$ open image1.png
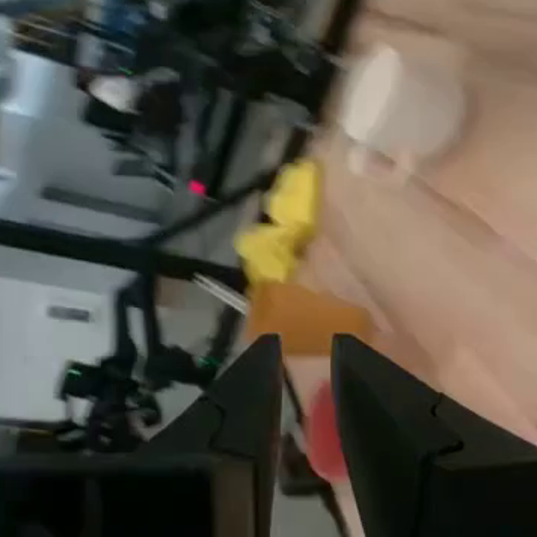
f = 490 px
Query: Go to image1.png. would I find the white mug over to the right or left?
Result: Right
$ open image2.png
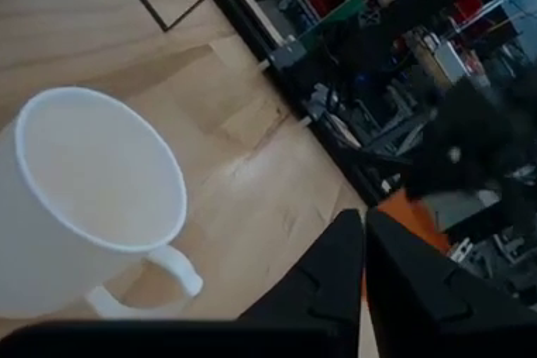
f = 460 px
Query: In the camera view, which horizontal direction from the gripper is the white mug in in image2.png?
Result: Left
